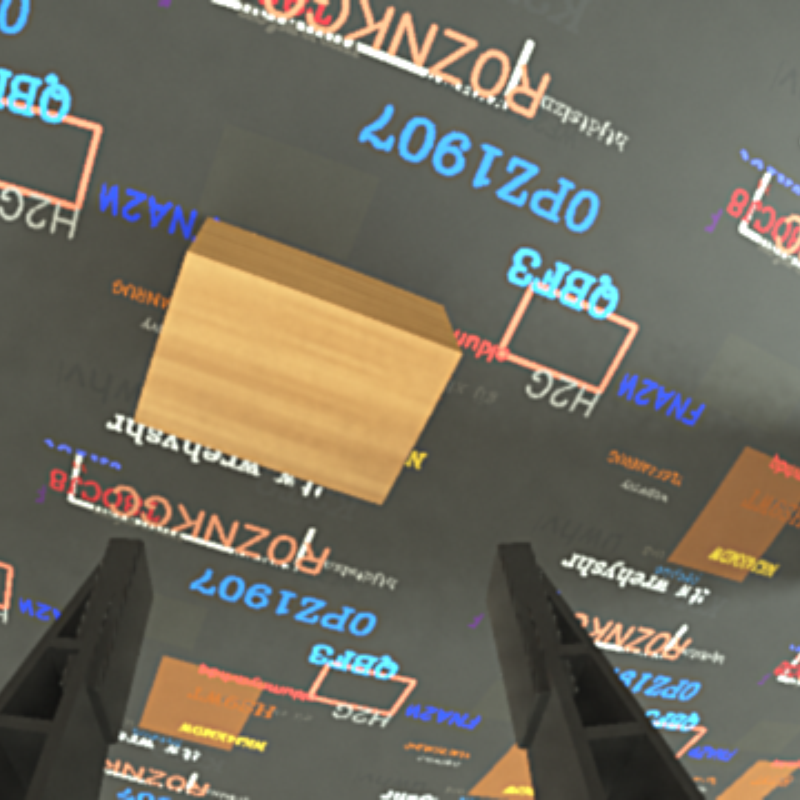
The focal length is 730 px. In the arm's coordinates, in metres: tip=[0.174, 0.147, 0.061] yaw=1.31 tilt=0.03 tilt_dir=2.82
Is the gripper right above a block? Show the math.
Block: at (296, 363)
Spot straight below the gripper: (321, 424)
Offset right in the picture: about -0.006 m
Offset up in the picture: about 0.018 m
Picture right, in the arm's axes = (cos(yaw), sin(yaw)) = (cos(1.31), sin(1.31)) = (0.258, 0.966)
Picture up, in the arm's axes = (-sin(yaw), cos(yaw)) = (-0.966, 0.258)
Move = offset right * picture right + offset up * picture up = -0.006 * (0.258, 0.966) + 0.018 * (-0.966, 0.258) = (-0.019, -0.001) m
New position = tip + move = (0.174, 0.147) + (-0.019, -0.001) = (0.155, 0.146) m
Length of the move = sqrt((-0.019)^2 + (-0.001)^2) = 0.019 m
Lined up (within 0.02 m)? 0.019 < 0.02, so yes
